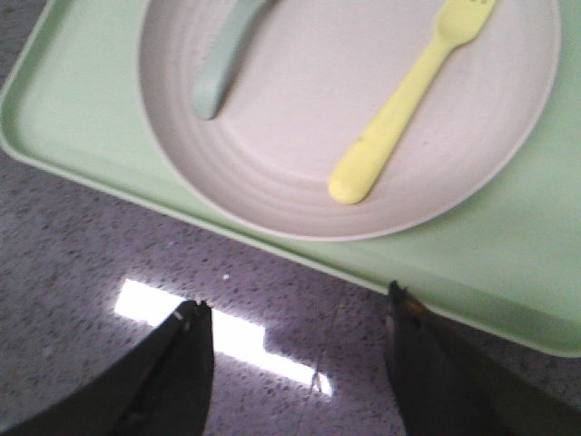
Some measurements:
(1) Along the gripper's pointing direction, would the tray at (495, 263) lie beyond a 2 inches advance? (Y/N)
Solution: Y.
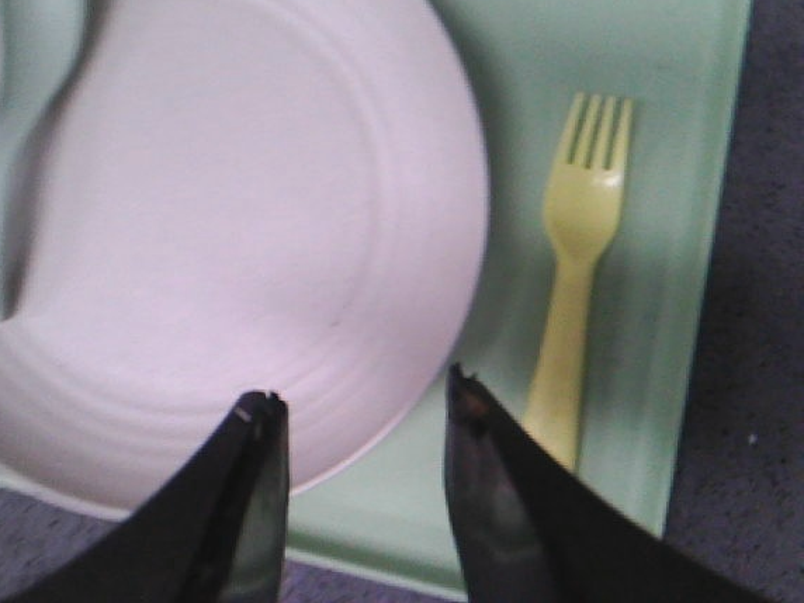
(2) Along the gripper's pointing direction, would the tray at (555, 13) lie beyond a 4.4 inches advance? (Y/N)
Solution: Y.
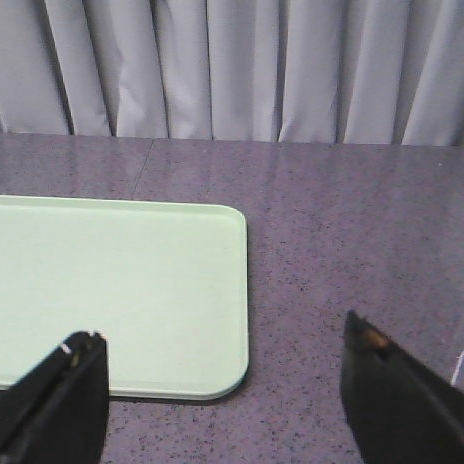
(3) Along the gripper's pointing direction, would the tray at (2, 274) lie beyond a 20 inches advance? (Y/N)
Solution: N.
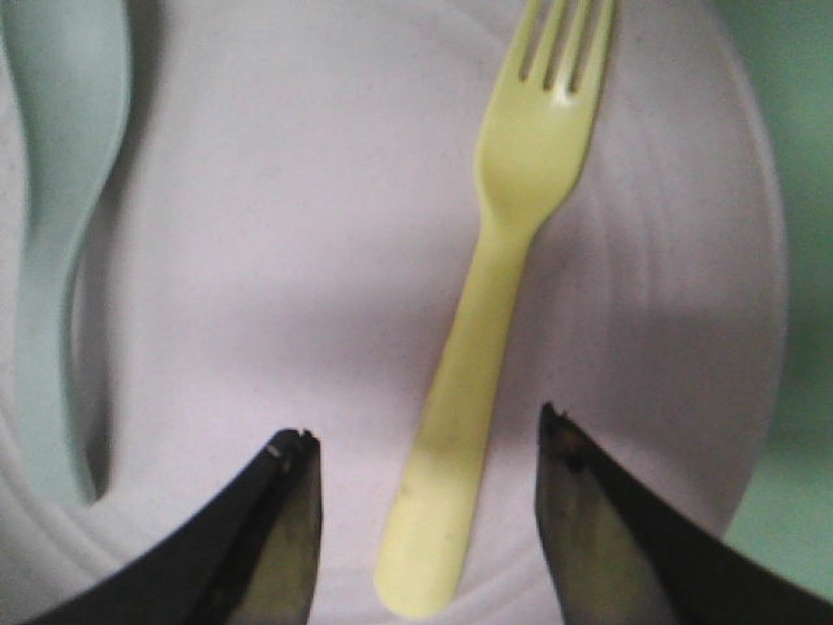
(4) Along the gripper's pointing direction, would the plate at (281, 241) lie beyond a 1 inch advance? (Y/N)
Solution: Y.
